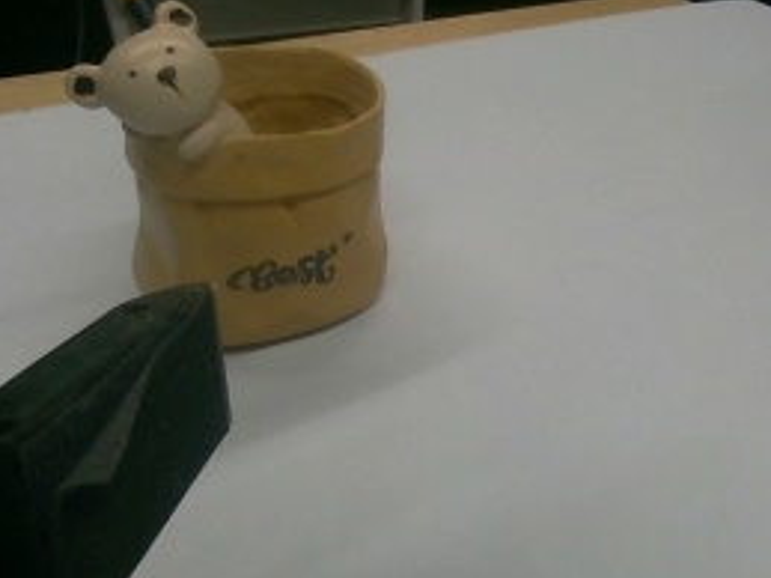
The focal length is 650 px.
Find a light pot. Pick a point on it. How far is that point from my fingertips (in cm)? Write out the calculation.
Where the fingertips would meet: at (537, 312), depth ~ 11.2 cm
Light pot: at (263, 201), depth ~ 18.0 cm
Ahead = object depth - fingertip depth = 18.0 - 11.2 = 6.8 cm
Right of the fingertips ~ -7.0 cm
Down from the fingertips ~ -2.7 cm
Total distance = sqrt(ahead**2 + right**2 + down**2) = sqrt(6.8**2 + (-7.0)**2 + (-2.7)**2) = 10.1 cm
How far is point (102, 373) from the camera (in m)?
0.065
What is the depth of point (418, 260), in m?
0.257
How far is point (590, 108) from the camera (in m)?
0.384
